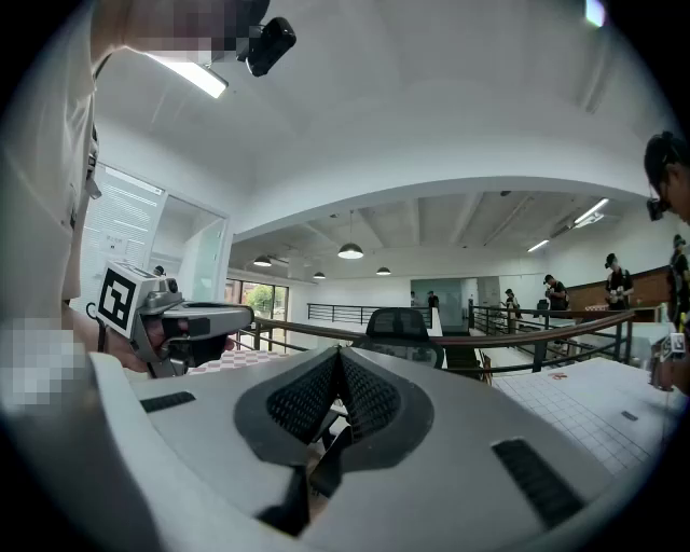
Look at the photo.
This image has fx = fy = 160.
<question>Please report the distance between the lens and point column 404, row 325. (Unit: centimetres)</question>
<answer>84</answer>
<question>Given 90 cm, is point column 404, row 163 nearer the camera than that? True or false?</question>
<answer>False.</answer>
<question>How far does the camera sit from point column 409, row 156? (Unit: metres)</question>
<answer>1.16</answer>
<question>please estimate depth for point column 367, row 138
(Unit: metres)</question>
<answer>1.39</answer>
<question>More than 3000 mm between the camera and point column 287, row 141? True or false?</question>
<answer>False.</answer>
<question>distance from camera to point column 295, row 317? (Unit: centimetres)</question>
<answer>743</answer>
